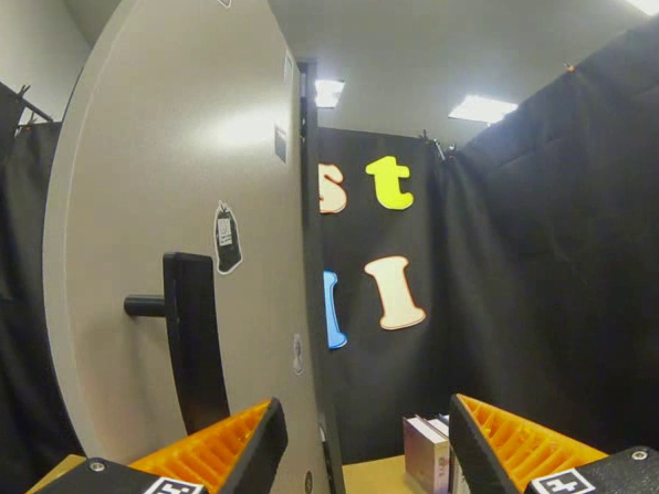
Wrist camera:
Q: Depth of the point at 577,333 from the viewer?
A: 708 mm
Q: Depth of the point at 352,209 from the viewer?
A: 1167 mm
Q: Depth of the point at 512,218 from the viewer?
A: 975 mm
